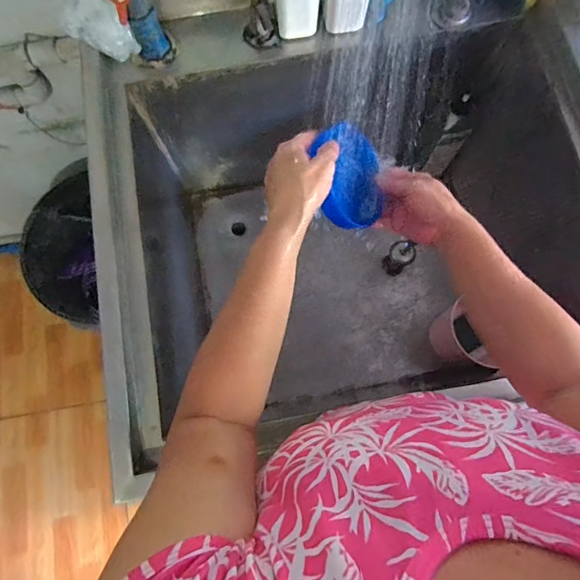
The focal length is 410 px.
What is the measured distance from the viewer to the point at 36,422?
4.215 feet

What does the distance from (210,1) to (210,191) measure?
408 mm

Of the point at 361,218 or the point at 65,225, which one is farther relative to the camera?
the point at 65,225

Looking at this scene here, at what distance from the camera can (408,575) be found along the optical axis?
7.13 inches

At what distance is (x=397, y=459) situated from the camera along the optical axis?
269 mm

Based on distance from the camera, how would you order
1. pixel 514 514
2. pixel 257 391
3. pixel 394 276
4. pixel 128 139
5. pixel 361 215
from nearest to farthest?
pixel 514 514, pixel 257 391, pixel 361 215, pixel 128 139, pixel 394 276

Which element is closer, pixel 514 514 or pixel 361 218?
pixel 514 514

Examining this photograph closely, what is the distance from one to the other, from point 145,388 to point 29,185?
83.7 cm

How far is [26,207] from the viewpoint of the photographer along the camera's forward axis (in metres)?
1.10

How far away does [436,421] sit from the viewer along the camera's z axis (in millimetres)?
307

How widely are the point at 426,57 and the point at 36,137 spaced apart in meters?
0.85

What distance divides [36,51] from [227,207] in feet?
1.48

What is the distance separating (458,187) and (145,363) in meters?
0.76

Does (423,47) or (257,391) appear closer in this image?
(257,391)

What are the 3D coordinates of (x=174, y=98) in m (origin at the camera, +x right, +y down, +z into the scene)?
(-0.189, -0.315, 0.659)

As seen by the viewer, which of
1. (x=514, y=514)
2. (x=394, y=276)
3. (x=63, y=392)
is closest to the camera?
(x=514, y=514)

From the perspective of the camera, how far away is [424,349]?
0.86m

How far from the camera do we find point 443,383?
0.84 m

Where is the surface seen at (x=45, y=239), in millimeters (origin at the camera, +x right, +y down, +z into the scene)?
(-554, -116, 913)

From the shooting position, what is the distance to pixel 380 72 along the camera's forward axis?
65.1cm

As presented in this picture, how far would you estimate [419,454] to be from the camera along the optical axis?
0.27 meters

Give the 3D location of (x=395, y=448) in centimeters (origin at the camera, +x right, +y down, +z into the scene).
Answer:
(7.2, 10.7, 28.0)

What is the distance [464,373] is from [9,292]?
1489 mm
